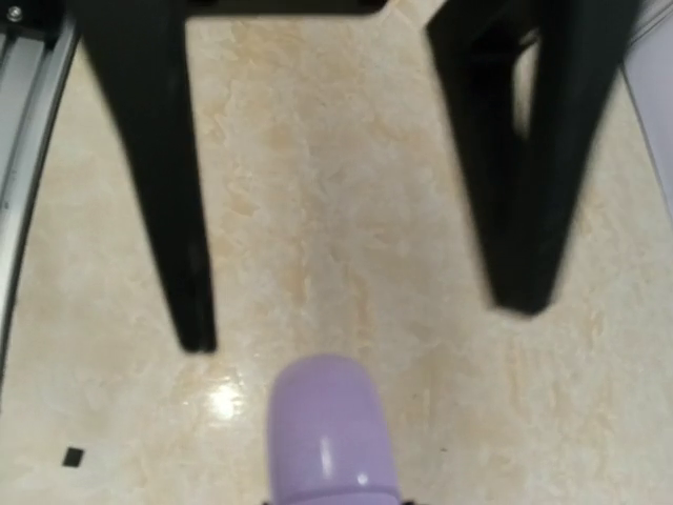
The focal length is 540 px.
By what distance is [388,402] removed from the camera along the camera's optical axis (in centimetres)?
37.5

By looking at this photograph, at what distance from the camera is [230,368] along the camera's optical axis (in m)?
0.338

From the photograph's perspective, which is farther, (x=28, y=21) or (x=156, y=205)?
(x=28, y=21)

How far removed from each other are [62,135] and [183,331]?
1.067ft

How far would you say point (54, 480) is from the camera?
27.0 centimetres

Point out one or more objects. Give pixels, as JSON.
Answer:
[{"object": "case", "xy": [332, 430]}]

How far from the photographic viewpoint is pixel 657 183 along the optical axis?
2.158ft

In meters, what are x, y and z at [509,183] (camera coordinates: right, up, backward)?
(0.037, 0.015, -0.109)

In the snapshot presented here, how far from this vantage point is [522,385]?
16.92 inches

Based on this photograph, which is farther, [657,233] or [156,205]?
[657,233]

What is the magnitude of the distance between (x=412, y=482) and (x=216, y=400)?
0.493ft

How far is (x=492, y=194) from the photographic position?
0.107 metres

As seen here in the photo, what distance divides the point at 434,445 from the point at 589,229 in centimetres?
31.5

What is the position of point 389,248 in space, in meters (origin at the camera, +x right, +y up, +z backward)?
(0.047, 0.003, -0.426)

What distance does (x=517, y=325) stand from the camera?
0.452 metres

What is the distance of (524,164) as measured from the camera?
3.56 inches

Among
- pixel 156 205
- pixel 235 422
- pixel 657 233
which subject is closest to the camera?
pixel 156 205

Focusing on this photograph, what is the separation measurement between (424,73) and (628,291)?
321 millimetres
